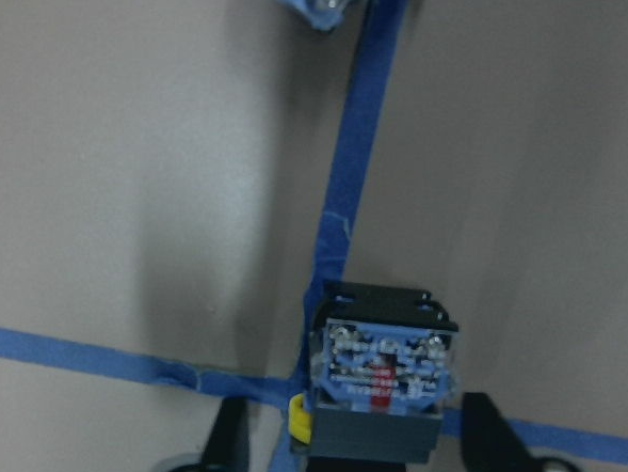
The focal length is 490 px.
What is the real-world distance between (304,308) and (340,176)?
41mm

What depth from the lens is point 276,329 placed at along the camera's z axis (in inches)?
5.92

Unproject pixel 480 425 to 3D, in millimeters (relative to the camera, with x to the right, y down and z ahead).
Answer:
(48, 55, 143)

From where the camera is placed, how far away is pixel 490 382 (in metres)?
0.16

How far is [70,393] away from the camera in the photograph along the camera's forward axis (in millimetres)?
154

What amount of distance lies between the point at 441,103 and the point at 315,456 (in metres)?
0.10

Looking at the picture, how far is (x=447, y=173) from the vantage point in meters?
0.14

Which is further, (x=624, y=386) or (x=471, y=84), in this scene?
(x=624, y=386)

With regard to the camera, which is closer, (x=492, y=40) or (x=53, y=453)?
(x=492, y=40)

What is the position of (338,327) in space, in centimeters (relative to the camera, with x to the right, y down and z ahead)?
(0.6, 2.2, 12.1)

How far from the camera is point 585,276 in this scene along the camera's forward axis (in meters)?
0.15

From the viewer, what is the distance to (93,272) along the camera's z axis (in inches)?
5.70

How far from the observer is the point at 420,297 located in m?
0.14

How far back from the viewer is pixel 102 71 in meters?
0.13

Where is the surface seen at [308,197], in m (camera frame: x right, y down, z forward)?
(-0.002, -0.011, 0.141)

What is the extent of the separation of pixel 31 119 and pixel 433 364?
12.4 cm

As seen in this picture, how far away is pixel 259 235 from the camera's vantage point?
0.470 feet

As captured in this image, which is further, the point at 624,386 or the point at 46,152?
the point at 624,386

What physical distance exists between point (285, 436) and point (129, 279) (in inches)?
2.77

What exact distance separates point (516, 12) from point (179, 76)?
90mm
